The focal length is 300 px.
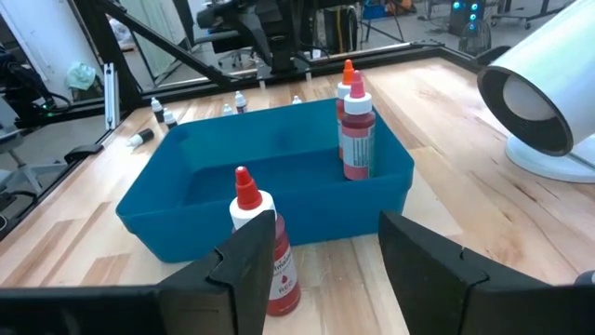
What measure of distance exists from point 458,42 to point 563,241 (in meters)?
3.418

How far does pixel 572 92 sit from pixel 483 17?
11.649 ft

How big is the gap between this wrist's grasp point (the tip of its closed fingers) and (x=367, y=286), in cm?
15.4

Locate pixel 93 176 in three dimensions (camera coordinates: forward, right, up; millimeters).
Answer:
(464, -314, -11)

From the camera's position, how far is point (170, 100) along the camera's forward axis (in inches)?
27.95

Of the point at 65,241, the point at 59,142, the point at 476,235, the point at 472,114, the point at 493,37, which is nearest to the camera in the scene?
the point at 476,235

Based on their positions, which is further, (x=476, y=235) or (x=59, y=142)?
(x=59, y=142)

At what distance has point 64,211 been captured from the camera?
393mm

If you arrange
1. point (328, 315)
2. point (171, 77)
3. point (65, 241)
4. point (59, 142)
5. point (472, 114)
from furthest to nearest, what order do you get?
point (171, 77) → point (59, 142) → point (472, 114) → point (65, 241) → point (328, 315)

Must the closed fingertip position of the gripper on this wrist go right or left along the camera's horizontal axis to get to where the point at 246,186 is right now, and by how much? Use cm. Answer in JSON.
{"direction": "left", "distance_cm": 3.7}

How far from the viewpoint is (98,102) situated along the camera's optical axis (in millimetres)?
703

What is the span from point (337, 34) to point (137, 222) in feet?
5.431

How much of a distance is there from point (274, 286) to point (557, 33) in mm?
307

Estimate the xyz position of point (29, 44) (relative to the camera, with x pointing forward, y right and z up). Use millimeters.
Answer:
(2664, -2372, 1108)

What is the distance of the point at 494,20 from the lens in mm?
3336

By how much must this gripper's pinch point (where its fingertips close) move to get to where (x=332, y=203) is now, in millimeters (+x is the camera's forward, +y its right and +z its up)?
(144, 19, -10)

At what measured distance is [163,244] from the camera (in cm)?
27.1

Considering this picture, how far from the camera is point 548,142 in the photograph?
0.942 feet

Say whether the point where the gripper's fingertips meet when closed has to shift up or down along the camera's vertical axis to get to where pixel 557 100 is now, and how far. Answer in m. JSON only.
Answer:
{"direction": "up", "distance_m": 0.073}

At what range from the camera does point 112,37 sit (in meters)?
0.634

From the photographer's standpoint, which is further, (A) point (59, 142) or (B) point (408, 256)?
(A) point (59, 142)

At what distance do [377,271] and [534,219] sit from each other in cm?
15.2

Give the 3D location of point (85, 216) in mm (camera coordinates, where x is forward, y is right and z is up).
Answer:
(375, -263, -59)

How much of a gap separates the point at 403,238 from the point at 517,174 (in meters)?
0.309

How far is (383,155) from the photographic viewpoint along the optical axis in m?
0.311

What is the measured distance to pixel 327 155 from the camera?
1.329 feet
